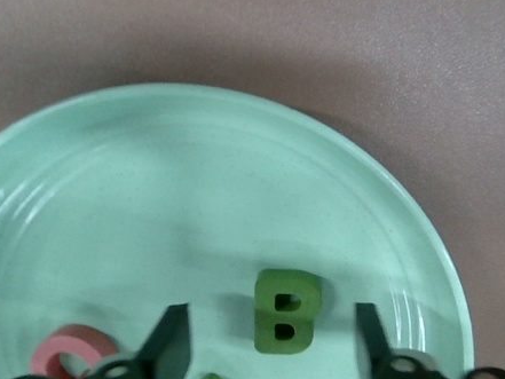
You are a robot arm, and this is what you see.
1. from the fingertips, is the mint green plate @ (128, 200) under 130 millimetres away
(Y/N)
Y
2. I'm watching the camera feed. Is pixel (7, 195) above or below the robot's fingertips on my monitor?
above
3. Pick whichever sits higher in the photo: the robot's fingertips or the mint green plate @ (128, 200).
the mint green plate @ (128, 200)
